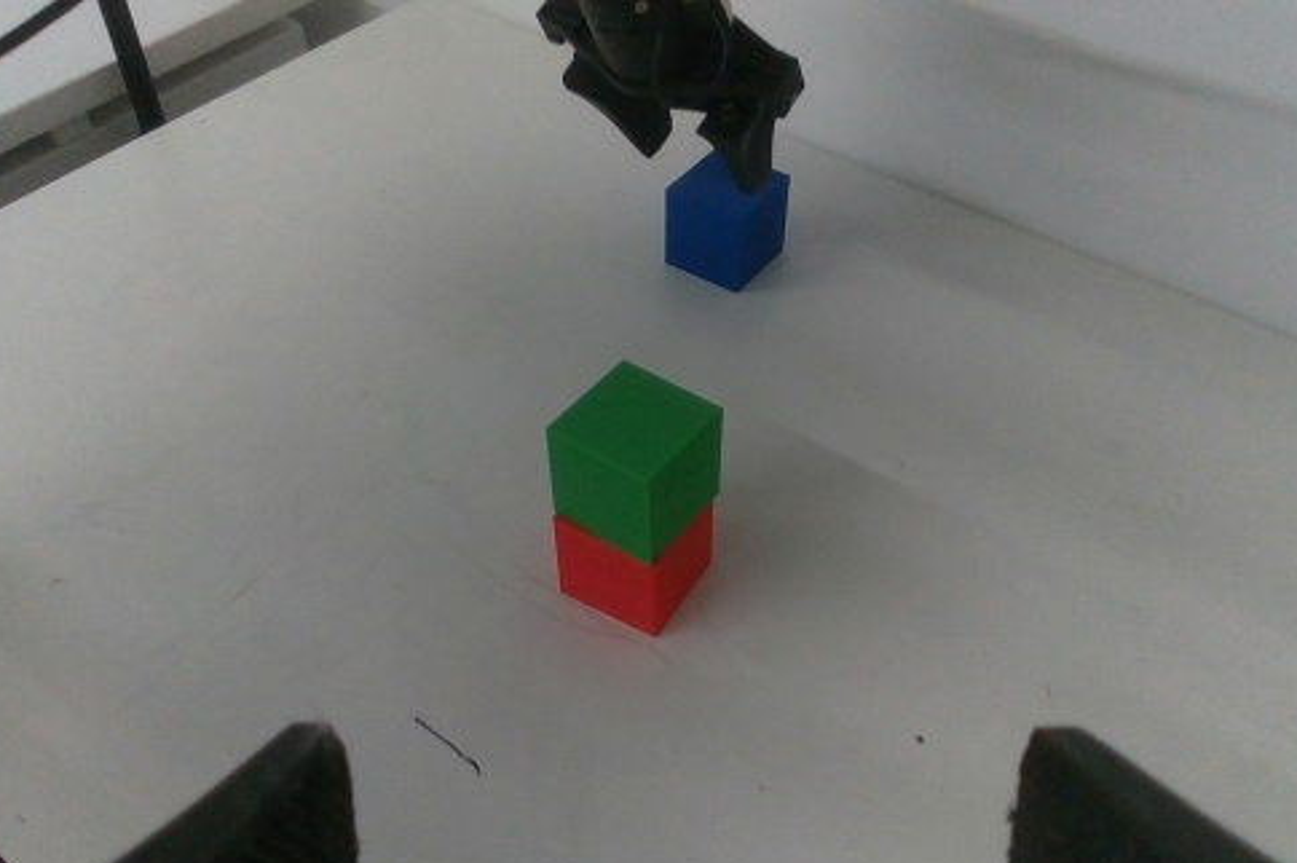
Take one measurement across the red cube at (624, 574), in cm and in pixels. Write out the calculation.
Physical size ≈ 6.7 cm
Opposite edges: (557, 580), (710, 567)
Apparent size = √((710 − 557)² + (580 − 567)²) = 154 px
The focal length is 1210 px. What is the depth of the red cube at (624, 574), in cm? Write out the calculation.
Depth = focal length × physical size ÷ apparent size = 1210 × 6.7 ÷ 154 = 52.6 cm
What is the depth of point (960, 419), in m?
0.61
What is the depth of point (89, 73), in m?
0.88
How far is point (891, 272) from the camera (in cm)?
69.1
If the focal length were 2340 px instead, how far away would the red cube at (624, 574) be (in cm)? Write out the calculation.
Depth = focal length × physical size ÷ apparent size = 2340 × 6.7 ÷ 154 = 101.8 cm
